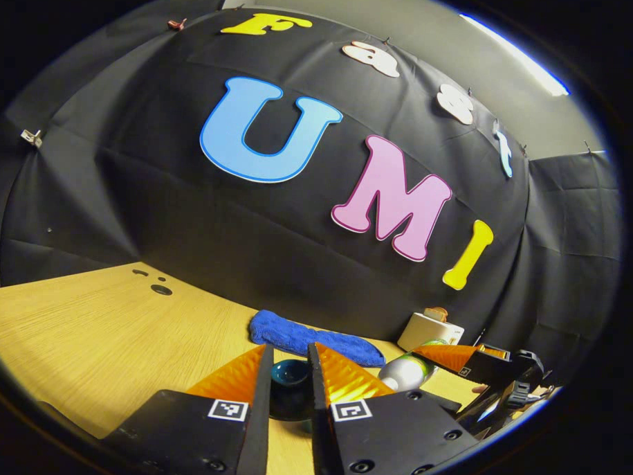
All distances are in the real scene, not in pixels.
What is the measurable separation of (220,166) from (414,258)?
0.647 m

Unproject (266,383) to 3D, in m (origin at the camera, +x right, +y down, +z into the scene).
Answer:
(-0.022, 0.078, 0.082)

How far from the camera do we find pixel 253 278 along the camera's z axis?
1.936 feet

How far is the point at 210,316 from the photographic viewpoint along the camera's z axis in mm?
443

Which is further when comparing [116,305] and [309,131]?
[309,131]

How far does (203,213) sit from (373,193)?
1.543 ft

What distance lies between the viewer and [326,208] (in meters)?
0.592

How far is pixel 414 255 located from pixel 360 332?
33.8 cm

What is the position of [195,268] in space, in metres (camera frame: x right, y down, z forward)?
(-0.340, 0.098, 0.561)

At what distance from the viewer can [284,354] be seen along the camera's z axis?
1.276ft

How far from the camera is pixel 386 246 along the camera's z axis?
25.31 inches

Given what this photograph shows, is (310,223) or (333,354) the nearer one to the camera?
(333,354)

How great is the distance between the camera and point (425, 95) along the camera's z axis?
2.194 feet

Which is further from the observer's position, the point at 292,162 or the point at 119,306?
the point at 292,162

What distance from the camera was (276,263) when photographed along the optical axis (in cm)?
59.2

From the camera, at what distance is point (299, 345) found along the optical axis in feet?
1.347

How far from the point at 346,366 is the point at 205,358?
27.5 cm

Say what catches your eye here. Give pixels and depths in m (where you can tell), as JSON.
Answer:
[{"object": "tipped bottle", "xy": [406, 371]}, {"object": "blue cloth", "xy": [309, 336], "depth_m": 0.489}, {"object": "dark teal lid", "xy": [290, 379], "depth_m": 0.105}, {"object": "table", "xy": [112, 330]}]
